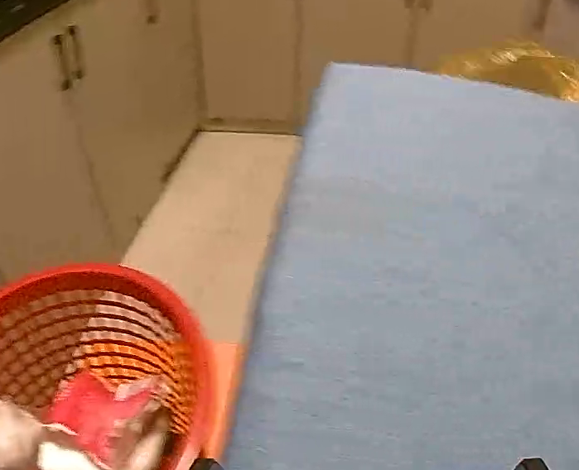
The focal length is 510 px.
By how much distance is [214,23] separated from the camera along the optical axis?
1.65 meters

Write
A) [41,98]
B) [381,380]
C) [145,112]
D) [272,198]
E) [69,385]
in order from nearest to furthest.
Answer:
1. [381,380]
2. [69,385]
3. [41,98]
4. [145,112]
5. [272,198]

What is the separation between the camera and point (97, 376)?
1.078ft

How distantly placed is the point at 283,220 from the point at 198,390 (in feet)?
0.50

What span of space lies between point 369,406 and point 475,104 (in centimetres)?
39.5

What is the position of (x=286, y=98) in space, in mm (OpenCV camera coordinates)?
(-22, -496, 1796)

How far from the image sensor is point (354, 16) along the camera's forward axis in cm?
154.8

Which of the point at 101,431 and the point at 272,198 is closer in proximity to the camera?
the point at 101,431

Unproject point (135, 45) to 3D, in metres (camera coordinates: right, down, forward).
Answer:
(-0.423, -0.520, 1.271)

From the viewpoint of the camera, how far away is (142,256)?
1.41 meters

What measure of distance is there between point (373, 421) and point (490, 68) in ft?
3.28

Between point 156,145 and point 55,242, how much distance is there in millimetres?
567

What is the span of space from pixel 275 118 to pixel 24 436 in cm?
168.5

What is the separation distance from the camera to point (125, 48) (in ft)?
4.02

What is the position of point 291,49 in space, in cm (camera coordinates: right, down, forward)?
(-1.1, -63.8, 166.3)

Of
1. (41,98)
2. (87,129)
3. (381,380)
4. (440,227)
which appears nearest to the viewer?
(381,380)

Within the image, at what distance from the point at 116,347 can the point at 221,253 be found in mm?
1079

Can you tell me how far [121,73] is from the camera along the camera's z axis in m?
1.23

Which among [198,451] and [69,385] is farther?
[69,385]

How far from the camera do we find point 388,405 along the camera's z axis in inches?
9.63

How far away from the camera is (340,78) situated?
0.56 meters

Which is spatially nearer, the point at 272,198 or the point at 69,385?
the point at 69,385

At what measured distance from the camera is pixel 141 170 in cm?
145.4
